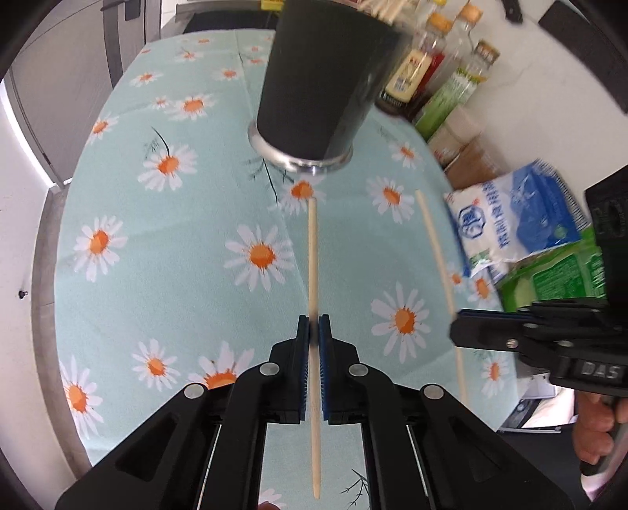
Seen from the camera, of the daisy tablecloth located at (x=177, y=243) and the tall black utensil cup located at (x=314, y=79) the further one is the daisy tablecloth.
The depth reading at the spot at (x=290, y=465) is 132 mm.
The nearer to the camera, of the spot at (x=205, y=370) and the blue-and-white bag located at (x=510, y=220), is the spot at (x=205, y=370).
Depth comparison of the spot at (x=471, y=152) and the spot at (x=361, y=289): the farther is the spot at (x=471, y=152).
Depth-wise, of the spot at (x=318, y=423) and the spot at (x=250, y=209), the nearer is the spot at (x=318, y=423).
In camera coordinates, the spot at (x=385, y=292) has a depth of 206 mm.
